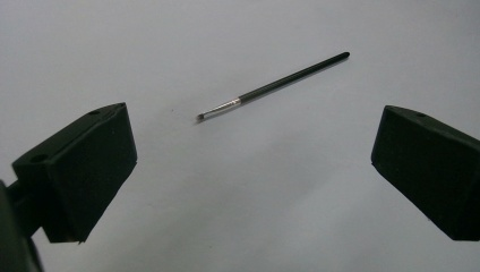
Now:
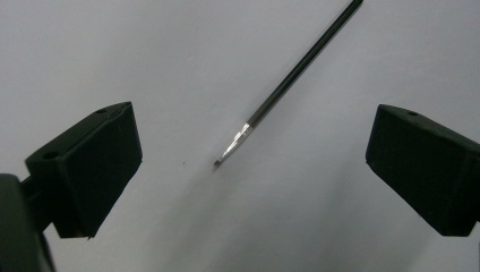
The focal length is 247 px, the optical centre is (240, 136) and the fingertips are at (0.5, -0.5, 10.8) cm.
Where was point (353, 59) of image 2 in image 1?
[333, 88]
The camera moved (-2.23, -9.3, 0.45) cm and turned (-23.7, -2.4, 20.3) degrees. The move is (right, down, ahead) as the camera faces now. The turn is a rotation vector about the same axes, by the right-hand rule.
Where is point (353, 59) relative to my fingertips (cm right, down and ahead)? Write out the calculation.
In image 1: (333, 88)
Lens distortion: small
Without the rotation = (333, 88) rotated by (23.7, 2.4, -20.3) degrees = (319, -78)
Shift in y = -78 - 59 = -137 px
Pixels from centre = -78 - 136 = -214 px
Depth = (focal length * move down - pixels from centre * move ahead) / shift = (247 * (-9.3) - (-214) * 0.45) / (-137) = (-2297.1 - (-96.3)) / (-137) = -2200.8 / (-137) = 16.1 cm
Right of the camera = (x - centre x) * depth / focal length = (353 - 240) * 16.1 / 247 = 7.4 cm
Down from the camera = (y - centre y) * depth / focal length = (59 - 136) * 16.1 / 247 = -5.0 cm
Offset = (right, down, depth) - fingertips = (7.4, -5.0, 16.1) - (0.5, -0.5, 10.8) = (6.9, -4.5, 5.3) cm
Between the fingers? no
